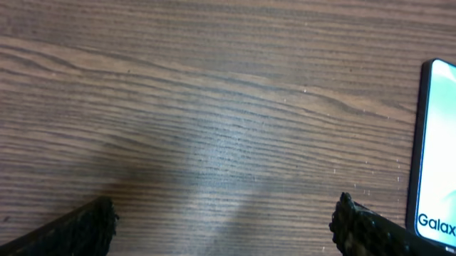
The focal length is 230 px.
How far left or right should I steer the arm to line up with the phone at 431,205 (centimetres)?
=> right by 16.0
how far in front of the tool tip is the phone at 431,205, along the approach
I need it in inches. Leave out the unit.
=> 2.5
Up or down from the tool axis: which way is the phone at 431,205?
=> down
